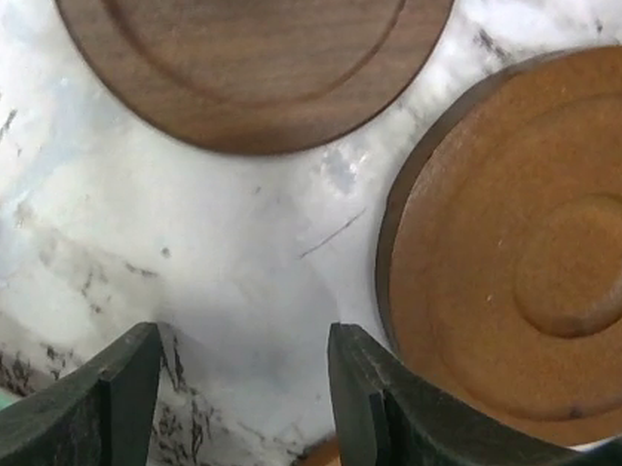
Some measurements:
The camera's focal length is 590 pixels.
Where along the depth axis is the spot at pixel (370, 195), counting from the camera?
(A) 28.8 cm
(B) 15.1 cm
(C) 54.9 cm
(B) 15.1 cm
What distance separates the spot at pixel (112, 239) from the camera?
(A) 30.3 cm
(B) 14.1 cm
(B) 14.1 cm
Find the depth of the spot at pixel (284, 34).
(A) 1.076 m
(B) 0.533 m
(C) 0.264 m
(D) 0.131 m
(D) 0.131 m
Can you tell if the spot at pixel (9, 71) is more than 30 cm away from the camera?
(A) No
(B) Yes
(A) No
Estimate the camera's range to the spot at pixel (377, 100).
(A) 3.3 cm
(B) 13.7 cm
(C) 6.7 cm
(B) 13.7 cm
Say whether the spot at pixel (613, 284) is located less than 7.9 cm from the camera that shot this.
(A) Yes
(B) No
(B) No
